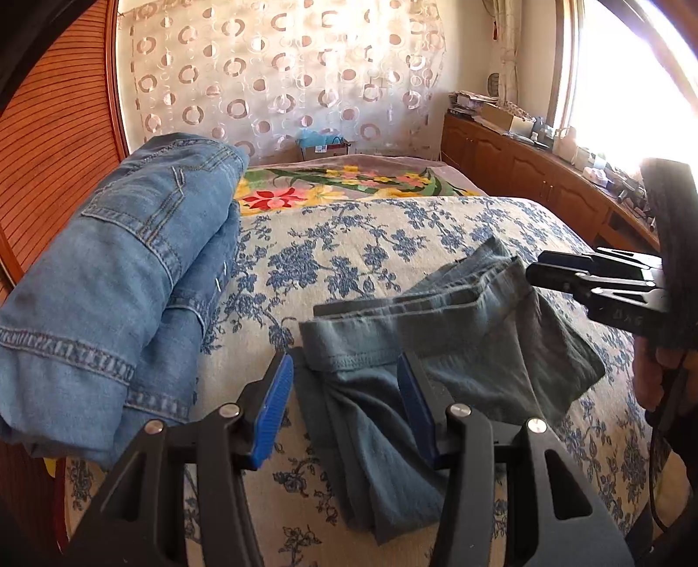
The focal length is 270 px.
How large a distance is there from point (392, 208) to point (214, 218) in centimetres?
22.1

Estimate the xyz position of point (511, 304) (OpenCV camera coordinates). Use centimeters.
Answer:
(12.8, 1.1, 18.0)

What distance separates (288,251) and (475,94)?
7.168 ft

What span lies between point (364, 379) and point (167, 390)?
11.0cm

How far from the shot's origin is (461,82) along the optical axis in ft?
5.12

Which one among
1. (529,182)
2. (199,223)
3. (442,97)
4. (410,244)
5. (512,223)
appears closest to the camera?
(199,223)

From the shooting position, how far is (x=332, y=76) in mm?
1432

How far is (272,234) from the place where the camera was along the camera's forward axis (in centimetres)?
28.1

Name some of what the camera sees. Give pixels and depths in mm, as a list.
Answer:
- flowered bedspread (358, 244): 270 mm
- grey-blue pants (436, 345): 159 mm

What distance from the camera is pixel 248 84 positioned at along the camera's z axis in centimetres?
131.5

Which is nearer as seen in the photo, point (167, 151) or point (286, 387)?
point (286, 387)

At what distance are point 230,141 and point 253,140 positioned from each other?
0.17 meters

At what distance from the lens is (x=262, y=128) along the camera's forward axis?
1572 millimetres

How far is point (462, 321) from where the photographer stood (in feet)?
0.53

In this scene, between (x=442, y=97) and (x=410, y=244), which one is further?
(x=442, y=97)

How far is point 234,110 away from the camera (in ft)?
4.65

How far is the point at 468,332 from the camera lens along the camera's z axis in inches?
6.33

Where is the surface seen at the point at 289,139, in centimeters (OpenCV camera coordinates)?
(-41.0, -108.5, 168.9)
